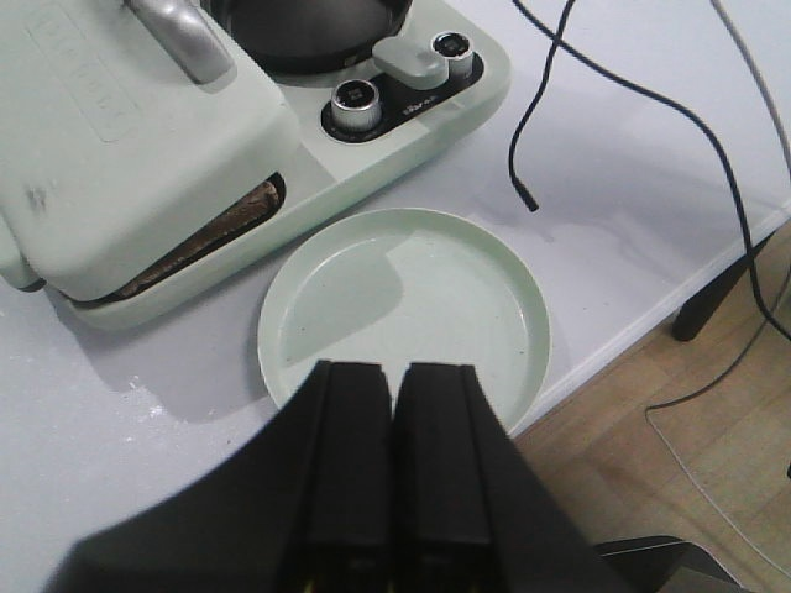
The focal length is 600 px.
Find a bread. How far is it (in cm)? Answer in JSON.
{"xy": [198, 245], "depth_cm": 36.0}
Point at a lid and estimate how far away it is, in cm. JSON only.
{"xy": [124, 148], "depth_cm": 33.2}
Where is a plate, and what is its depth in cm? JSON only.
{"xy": [404, 310], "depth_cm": 40.3}
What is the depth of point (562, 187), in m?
0.47
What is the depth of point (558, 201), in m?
0.46
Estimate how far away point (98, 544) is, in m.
0.06
